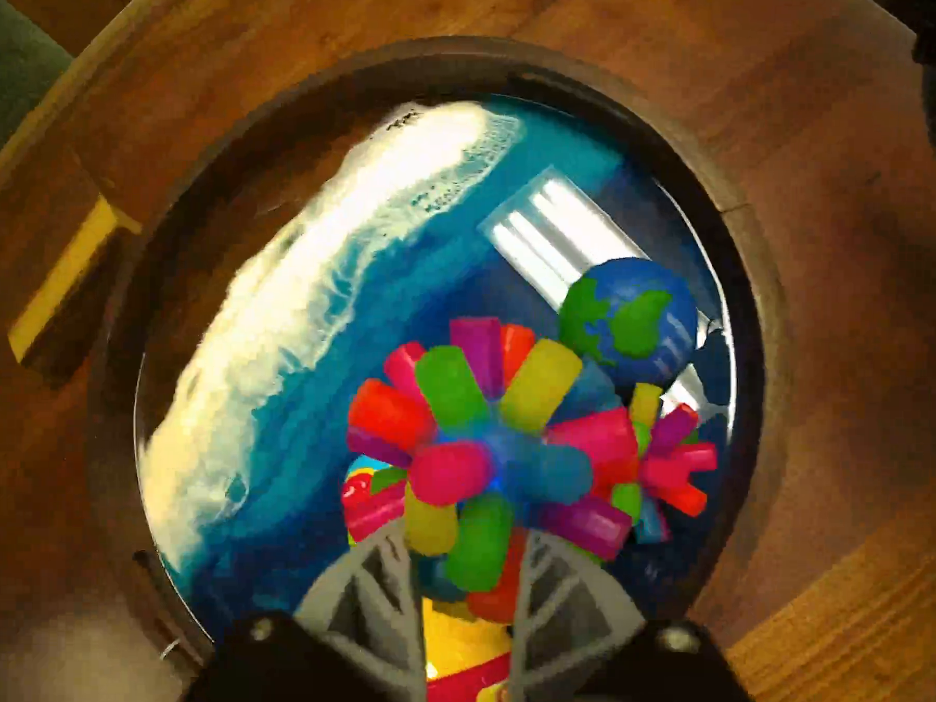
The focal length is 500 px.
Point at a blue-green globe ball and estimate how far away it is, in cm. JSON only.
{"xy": [628, 316], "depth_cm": 20.8}
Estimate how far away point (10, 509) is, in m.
0.406
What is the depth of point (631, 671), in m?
0.072
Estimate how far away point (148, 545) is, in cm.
32.4
